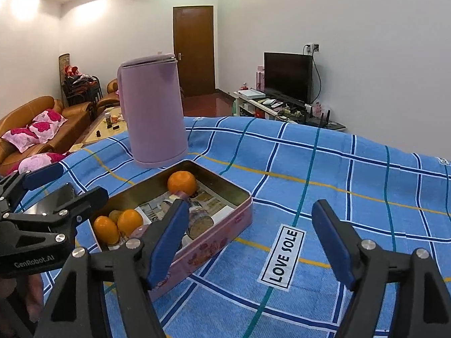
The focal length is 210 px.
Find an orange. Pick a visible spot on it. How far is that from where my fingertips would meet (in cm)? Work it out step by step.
Where the fingertips would meet: pixel (251, 204), depth: about 12.9 cm
Orange: pixel (181, 181), depth: about 30.6 cm
Ahead = object depth - fingertip depth = 30.6 - 12.9 = 17.7 cm
Right of the fingertips: about -10.8 cm
Down from the fingertips: about 1.5 cm
Straight-line distance = sqrt(ahead^2 + right^2 + down^2) = sqrt(17.7^2 + (-10.8)^2 + 1.5^2) = 20.8 cm
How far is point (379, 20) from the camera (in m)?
1.002
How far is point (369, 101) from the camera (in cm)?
128.8
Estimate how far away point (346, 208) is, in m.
0.289
